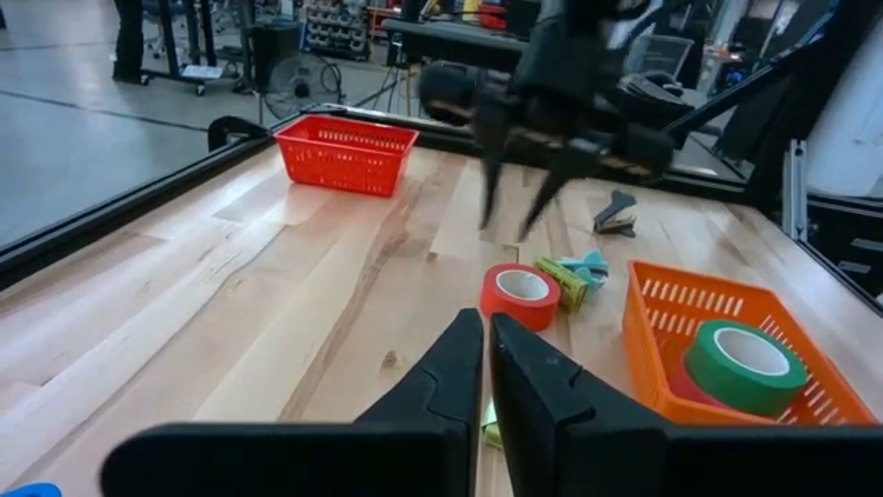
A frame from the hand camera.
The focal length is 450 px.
> Turned a quarter turn counterclockwise, would the red tape roll seen at (520, 293) sit above the green tape roll seen at (747, 362) in the picture?
No
> Does nudging the green tape roll seen at (747, 362) on its left side, as the camera sees it, move it farther or closer, relative to the red tape roll seen at (520, 293)?
Farther
